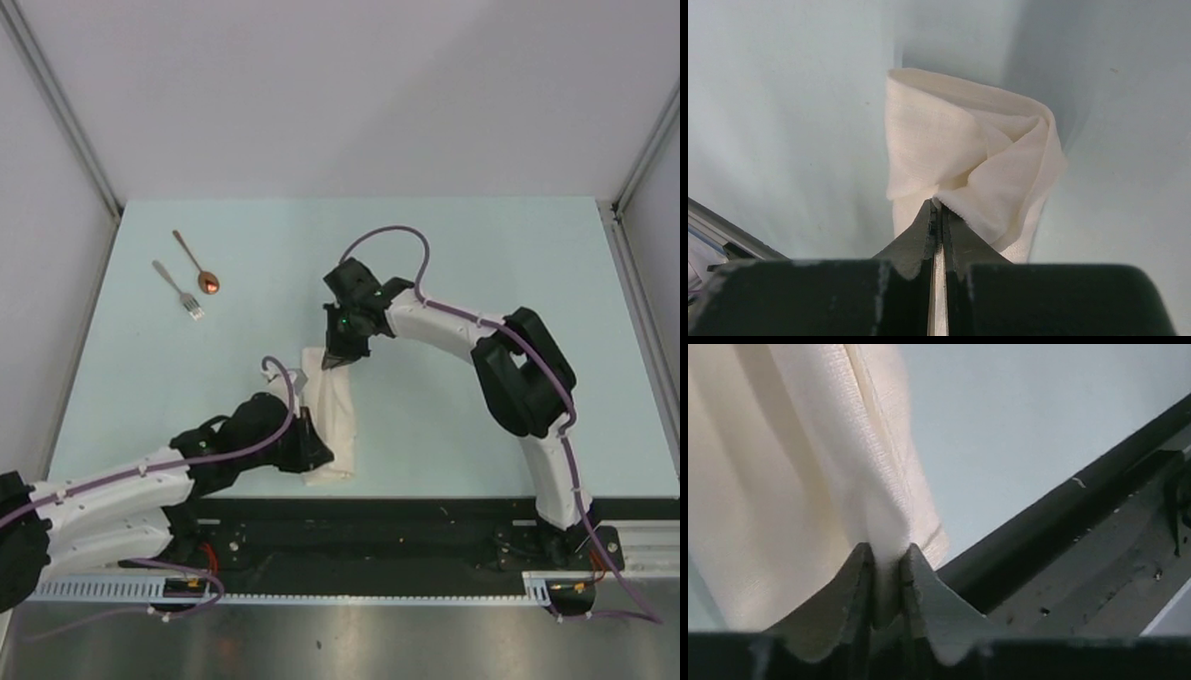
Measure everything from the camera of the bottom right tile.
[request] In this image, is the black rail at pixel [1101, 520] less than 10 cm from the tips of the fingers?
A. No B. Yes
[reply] A
